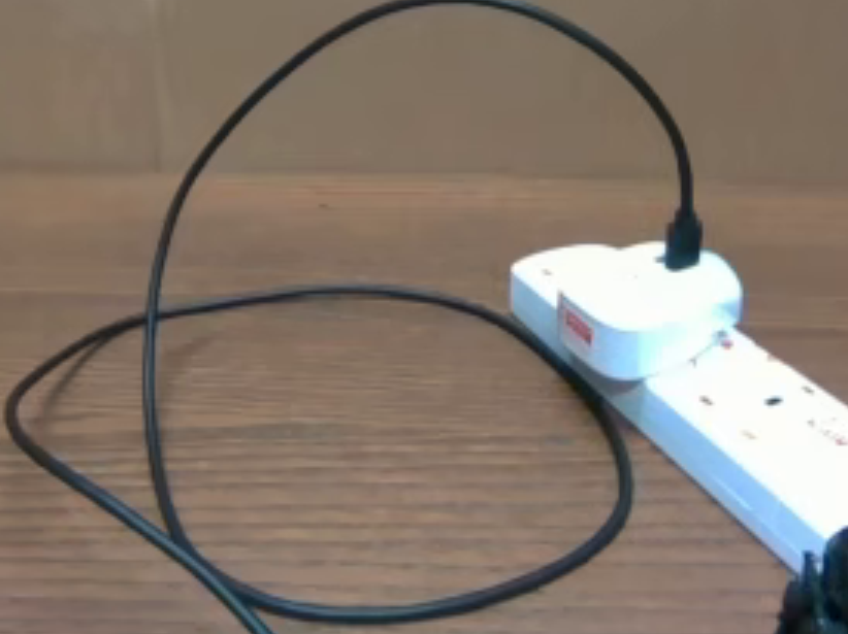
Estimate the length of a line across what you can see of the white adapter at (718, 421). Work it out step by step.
Physical size ≈ 5.7 cm
Edges: (678, 465), (777, 358)
Size in the image = sqrt((777 - 678)^2 + (465 - 358)^2) = 146 px
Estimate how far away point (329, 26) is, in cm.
59.8
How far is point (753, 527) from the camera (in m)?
0.341
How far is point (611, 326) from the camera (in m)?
0.379
